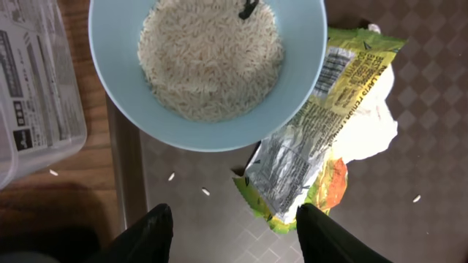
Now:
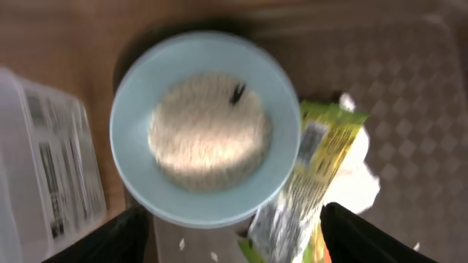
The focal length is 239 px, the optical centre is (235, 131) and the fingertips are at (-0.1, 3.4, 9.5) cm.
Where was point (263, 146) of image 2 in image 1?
[272, 76]
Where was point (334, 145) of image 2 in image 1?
[360, 74]
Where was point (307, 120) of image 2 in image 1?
[328, 47]
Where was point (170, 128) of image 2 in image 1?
[164, 42]
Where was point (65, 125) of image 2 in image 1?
[31, 17]
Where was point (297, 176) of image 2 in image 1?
[310, 108]
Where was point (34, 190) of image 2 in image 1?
out of view
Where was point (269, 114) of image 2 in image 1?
[283, 38]
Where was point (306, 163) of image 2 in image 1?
[322, 94]
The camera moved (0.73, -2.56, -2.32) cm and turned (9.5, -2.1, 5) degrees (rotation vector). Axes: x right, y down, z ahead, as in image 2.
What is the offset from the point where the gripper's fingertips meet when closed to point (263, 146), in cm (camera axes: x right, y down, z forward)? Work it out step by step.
Same point in image 1: (272, 76)
Lens distortion: small
With the camera's turn undone = (272, 76) rotated by (-9.5, 2.1, -5) degrees = (277, 113)
Shift in y = 113 - 146 = -33 px
Pixels from centre = 113 - 131 = -18 px
Depth = (focal length × move down - pixels from centre × move ahead) / shift = (239 × (-2.56) - (-18) × (-2.32)) / (-33) = (-611.84 - 41.76) / (-33) = -653.6 / (-33) = 19.8 cm
Right of the camera = (x - centre x) × depth / focal length = (263 - 235) × 19.8 / 239 = 2.3 cm
Down from the camera = (y - centre y) × depth / focal length = (146 - 131) × 19.8 / 239 = 1.2 cm
From the fingertips = (right, down, depth) - fingertips = (2.3, 1.2, 19.8) - (-0.1, 3.4, 9.5) = (2.4, -2.2, 10.3) cm
Between the fingers? no
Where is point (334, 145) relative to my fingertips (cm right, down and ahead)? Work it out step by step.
Same point in image 1: (360, 74)
Lens distortion: small
With the camera's turn undone = (360, 74) rotated by (-9.5, 2.1, -5) degrees = (364, 103)
Shift in y = 103 - 145 = -42 px
Pixels from centre = 103 - 131 = -28 px
Depth = (focal length × move down - pixels from centre × move ahead) / shift = (239 × (-2.56) - (-28) × (-2.32)) / (-42) = (-611.84 - 64.96) / (-42) = -676.8 / (-42) = 16.1 cm
Right of the camera = (x - centre x) × depth / focal length = (334 - 235) × 16.1 / 239 = 6.7 cm
Down from the camera = (y - centre y) × depth / focal length = (145 - 131) × 16.1 / 239 = 0.9 cm
From the fingertips = (right, down, depth) - fingertips = (6.7, 0.9, 16.1) - (-0.1, 3.4, 9.5) = (6.8, -2.5, 6.6) cm
Between the fingers? no
